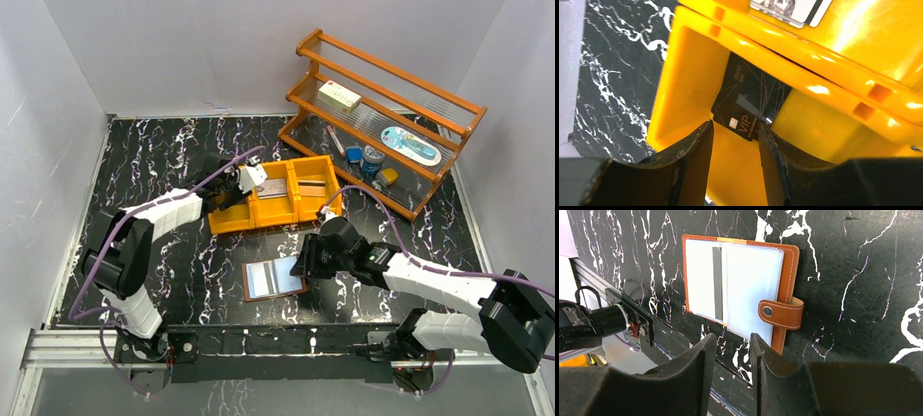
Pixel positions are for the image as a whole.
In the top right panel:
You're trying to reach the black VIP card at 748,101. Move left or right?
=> Right.
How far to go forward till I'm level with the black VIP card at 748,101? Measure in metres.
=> 0.05 metres.
